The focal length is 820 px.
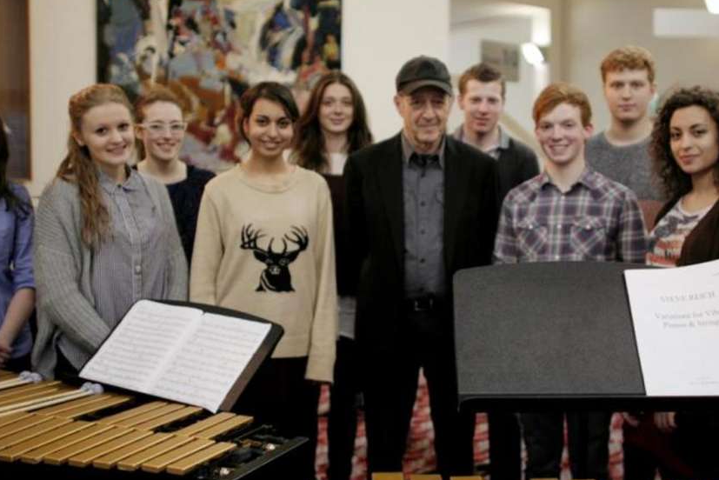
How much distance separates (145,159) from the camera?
12.4 ft

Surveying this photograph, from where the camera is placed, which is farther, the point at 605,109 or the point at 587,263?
the point at 605,109

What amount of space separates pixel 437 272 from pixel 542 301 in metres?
1.27

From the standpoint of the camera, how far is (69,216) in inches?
111

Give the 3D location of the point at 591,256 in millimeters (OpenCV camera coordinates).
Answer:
(850, 58, 2930)

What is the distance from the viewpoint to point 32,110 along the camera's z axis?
5.05m

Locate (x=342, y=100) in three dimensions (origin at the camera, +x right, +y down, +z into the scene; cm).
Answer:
(-7, -65, 382)

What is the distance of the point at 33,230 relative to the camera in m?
3.03

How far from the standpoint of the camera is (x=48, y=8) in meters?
5.08

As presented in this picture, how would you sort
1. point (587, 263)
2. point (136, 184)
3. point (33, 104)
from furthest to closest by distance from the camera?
point (33, 104) > point (136, 184) > point (587, 263)

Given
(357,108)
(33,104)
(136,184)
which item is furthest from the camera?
(33,104)

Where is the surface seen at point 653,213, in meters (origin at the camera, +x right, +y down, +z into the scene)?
(1.26, -0.11, 3.42)

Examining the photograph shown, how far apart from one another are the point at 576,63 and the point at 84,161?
1063 centimetres

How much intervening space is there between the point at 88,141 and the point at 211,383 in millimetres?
1134

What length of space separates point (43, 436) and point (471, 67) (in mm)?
2642

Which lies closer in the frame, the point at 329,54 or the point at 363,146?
the point at 363,146

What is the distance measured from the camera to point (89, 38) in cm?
520

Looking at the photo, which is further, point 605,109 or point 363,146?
point 605,109

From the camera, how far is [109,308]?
2836 millimetres

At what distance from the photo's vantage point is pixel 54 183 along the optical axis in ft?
9.42

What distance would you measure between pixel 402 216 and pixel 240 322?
1.01 metres

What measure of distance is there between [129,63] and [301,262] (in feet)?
9.16

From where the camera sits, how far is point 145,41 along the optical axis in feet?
17.5
